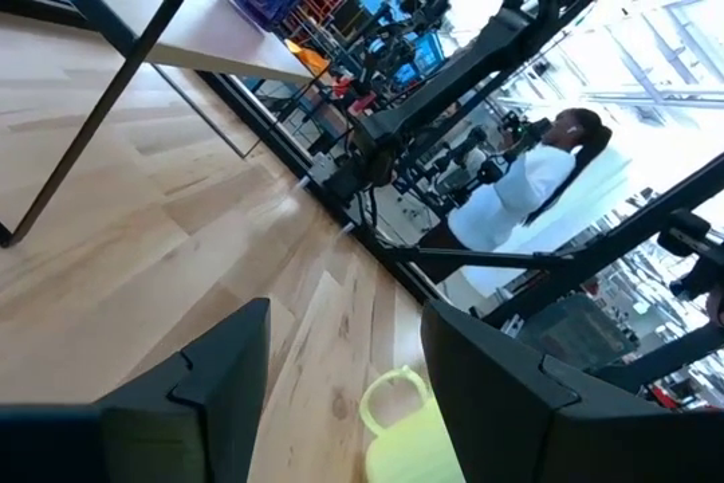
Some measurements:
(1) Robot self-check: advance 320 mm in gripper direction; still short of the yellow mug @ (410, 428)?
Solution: nope
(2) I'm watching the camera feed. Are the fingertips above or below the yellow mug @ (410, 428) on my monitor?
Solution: above
